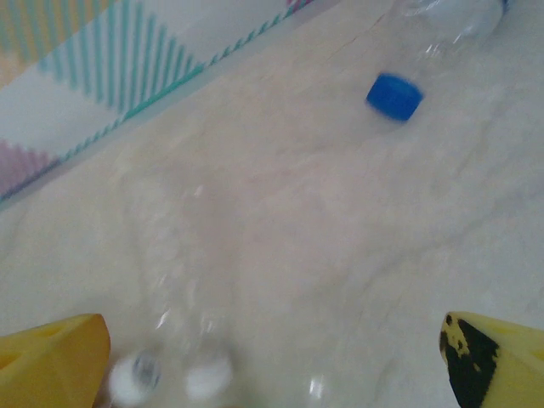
Question: If you stood in front of the camera looking at it, would the white cap seen at (x=134, y=376) be on your left?
Answer: no

Question: Making a two-panel strip of the white cap seen at (x=134, y=376) and the white bottle seen at (x=427, y=33) arranged as they are in the photo, which panel goes on the left, the white bottle seen at (x=427, y=33) or the white cap seen at (x=134, y=376)?
Answer: the white cap

Question: If the white bottle seen at (x=427, y=33) is the target, which direction of camera turn would correct the aim, left or right?
Answer: right

